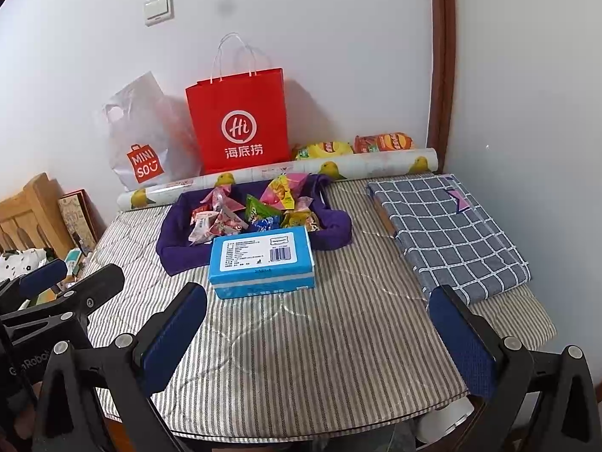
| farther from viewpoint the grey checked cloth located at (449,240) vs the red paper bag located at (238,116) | The red paper bag. |
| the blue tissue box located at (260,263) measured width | 97 millimetres. |
